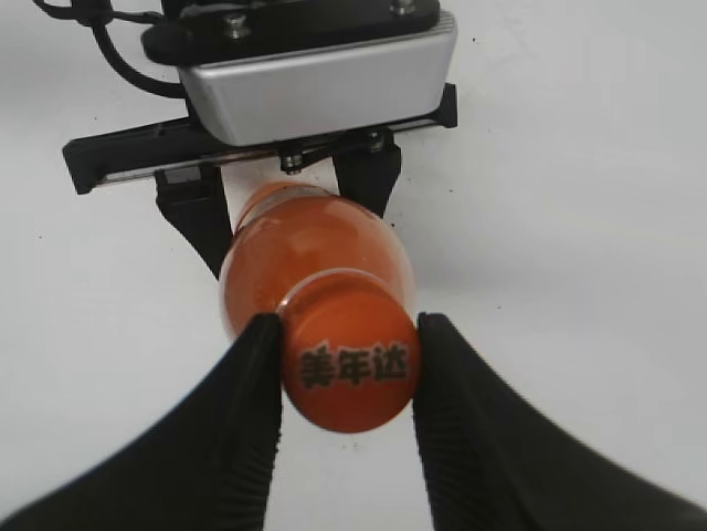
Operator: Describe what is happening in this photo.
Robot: Two black gripper fingers reach in from the bottom of the view, on either side of the orange cap of a bottle. Behind it, another gripper with a silver body and black fingers is around the bottle. The background is a plain pale surface.
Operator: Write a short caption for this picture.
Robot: Two grippers at an orange-capped bottle
Operator: Is the separation between the cap at pixel (x=350, y=358) and the camera under 200 mm? Return a boolean.
Robot: true
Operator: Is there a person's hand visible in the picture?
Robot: No, only mechanical grippers.
